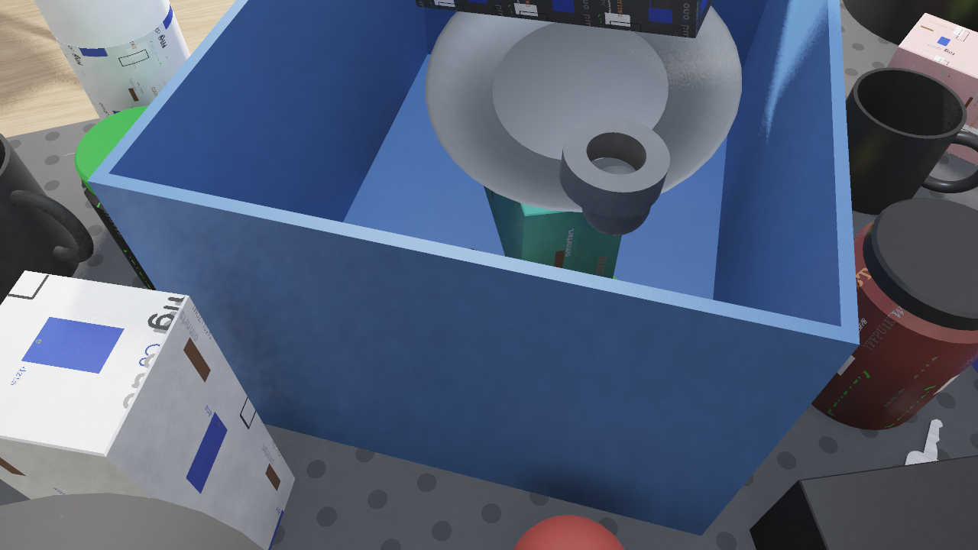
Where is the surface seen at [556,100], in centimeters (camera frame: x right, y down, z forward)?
(4.5, -11.7, 47.9)

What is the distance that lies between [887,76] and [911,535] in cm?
37.2

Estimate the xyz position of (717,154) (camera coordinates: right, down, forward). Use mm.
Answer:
(195, -103, 609)

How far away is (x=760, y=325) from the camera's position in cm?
25.1

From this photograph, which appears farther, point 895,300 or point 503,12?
point 503,12

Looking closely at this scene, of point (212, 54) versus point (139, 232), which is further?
point (212, 54)

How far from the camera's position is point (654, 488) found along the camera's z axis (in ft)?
1.262

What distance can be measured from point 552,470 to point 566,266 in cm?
13.3

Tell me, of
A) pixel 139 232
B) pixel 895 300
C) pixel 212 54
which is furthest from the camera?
pixel 895 300

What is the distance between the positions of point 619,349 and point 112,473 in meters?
0.195

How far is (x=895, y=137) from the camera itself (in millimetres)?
514

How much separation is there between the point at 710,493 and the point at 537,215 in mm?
183

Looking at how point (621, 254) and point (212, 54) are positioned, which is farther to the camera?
point (621, 254)

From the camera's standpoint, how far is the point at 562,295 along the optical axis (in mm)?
266

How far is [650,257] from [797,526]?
0.230 m

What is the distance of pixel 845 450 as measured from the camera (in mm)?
454

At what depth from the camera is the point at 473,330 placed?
30.3cm

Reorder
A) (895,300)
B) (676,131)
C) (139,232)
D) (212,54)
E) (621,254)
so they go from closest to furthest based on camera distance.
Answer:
(139,232), (212,54), (895,300), (676,131), (621,254)

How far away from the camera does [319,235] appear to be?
10.88 inches

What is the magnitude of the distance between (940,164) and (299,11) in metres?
0.536

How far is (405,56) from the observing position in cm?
62.5

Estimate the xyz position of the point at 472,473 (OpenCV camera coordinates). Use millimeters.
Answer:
(-10, 122, 438)

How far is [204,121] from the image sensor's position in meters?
0.349
